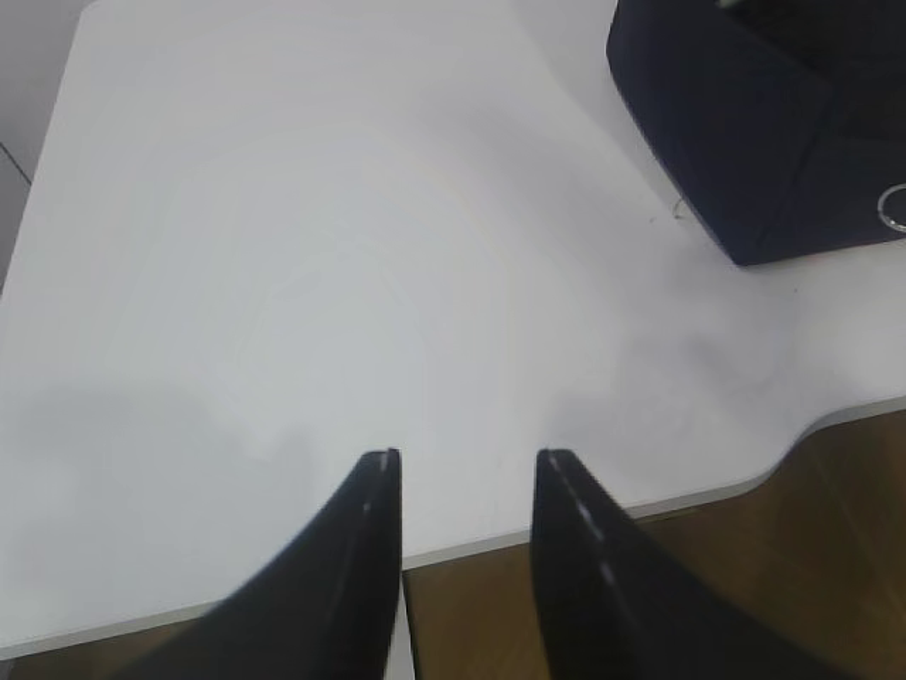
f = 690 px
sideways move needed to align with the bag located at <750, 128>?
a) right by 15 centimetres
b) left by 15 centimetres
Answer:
a)
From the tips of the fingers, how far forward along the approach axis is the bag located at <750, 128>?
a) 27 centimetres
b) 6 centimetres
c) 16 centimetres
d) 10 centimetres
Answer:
a)
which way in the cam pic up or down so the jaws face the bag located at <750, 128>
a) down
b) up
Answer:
b)
